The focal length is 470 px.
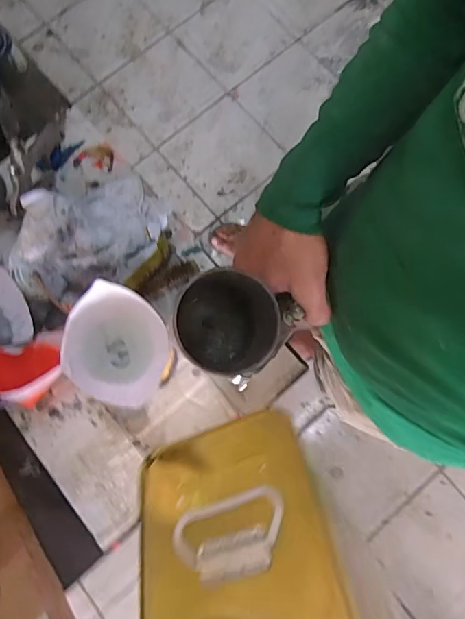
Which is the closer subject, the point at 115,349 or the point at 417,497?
the point at 115,349

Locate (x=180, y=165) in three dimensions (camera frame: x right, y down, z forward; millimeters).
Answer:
(-168, -461, 1452)

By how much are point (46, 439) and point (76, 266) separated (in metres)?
0.238

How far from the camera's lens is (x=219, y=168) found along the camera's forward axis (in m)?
1.439

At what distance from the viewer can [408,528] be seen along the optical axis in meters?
1.360

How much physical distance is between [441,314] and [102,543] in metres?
0.534

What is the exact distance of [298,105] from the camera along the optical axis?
58.76 inches

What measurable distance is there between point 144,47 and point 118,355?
1321 millimetres

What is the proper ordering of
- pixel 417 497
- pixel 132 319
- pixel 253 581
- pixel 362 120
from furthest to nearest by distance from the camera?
1. pixel 417 497
2. pixel 132 319
3. pixel 362 120
4. pixel 253 581

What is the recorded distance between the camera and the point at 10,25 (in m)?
1.565

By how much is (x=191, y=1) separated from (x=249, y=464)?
1.694 meters

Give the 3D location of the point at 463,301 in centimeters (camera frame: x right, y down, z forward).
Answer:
(12.5, -0.7, 27.4)

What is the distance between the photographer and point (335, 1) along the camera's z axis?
1515 mm

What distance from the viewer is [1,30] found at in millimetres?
645

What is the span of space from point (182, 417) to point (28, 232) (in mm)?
318

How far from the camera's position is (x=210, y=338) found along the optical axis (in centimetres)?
43.5

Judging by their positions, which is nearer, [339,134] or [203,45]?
[339,134]

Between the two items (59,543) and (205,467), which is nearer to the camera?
(205,467)

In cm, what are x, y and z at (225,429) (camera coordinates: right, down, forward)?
(-0.6, 7.1, 30.2)

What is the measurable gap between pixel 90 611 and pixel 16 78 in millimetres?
1255

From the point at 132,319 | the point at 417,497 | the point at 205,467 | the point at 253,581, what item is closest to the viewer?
the point at 253,581

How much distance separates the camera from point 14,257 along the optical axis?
0.573 m

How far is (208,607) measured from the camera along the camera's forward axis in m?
0.251
